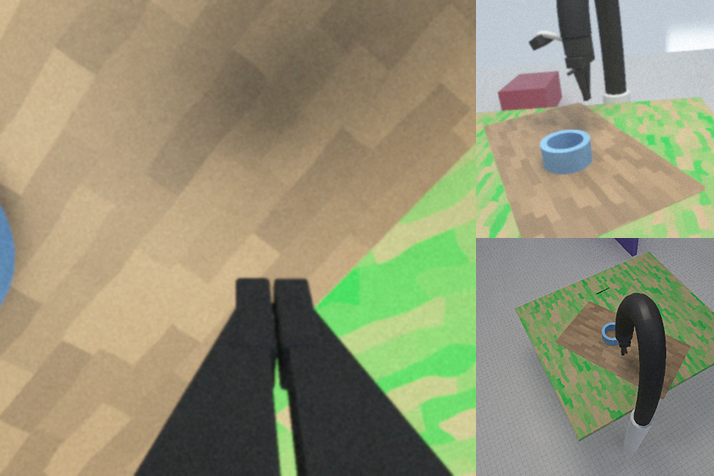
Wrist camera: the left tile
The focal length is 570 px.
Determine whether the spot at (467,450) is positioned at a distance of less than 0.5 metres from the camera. yes
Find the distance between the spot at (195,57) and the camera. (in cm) Depth: 20.8 centimetres.
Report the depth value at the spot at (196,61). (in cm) Roughly 20.9 centimetres.
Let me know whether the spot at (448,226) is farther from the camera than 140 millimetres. yes
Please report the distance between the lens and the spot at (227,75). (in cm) Somewhere near 21.2 centimetres.
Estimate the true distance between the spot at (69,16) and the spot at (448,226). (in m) Around 0.176 metres, point to point.
